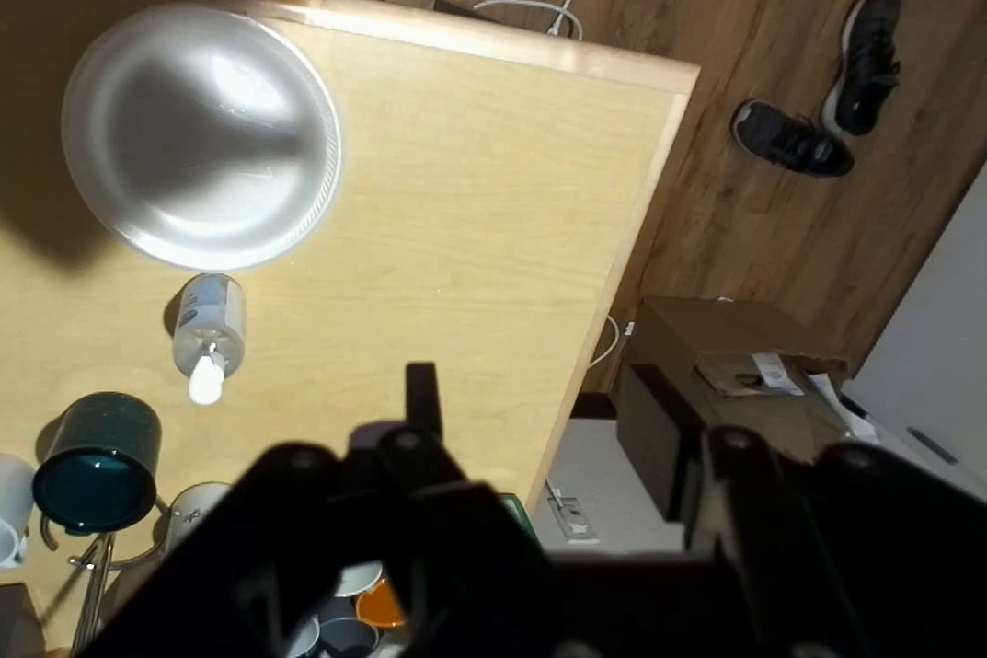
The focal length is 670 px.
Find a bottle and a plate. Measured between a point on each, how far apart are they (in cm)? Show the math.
Bottle: at (208, 312), depth: about 55.9 cm
Plate: at (204, 143), depth: about 56.4 cm
Gap across the image: about 14.2 cm
Depth gap = 56.4 - 55.9 = 0.5 cm
Distance = sqrt(gap across the image^2 + depth gap^2) = sqrt(14.2^2 + 0.5^2) = 14.2 cm
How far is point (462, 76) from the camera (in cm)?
58.2
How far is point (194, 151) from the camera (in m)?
0.566
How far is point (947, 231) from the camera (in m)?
1.832
